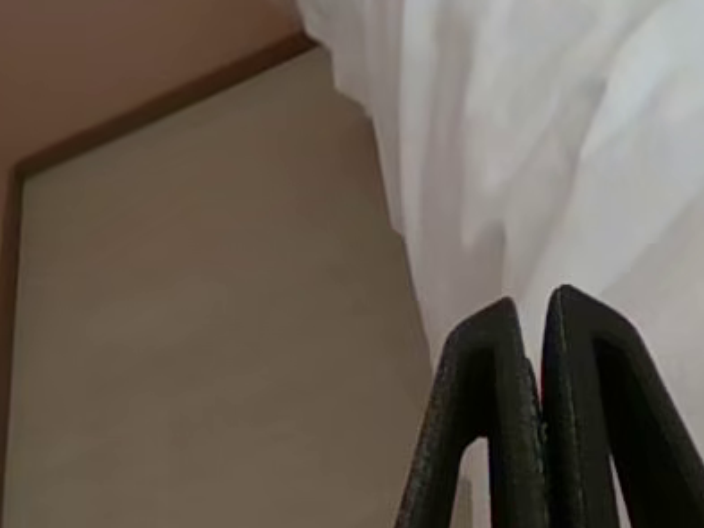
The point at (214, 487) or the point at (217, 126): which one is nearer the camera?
The point at (214, 487) is closer.
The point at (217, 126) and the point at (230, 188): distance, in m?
0.17 meters
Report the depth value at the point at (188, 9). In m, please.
It's roughly 1.78 meters from the lens.
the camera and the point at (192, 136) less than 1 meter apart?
No
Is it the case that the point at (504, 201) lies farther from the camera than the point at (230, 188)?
No
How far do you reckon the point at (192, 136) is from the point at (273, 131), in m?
~0.15 meters
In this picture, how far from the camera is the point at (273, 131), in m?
1.66 meters from the camera.
